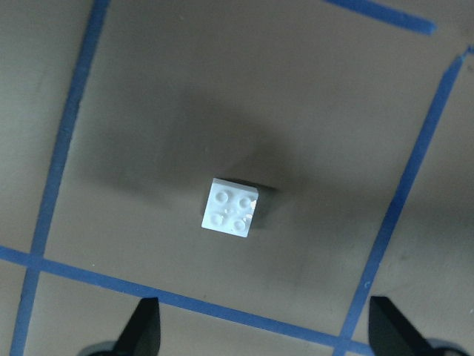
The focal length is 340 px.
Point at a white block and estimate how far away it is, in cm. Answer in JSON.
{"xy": [232, 200], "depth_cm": 23.3}
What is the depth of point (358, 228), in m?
0.251
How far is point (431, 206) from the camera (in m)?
0.249
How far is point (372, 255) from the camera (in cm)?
25.5
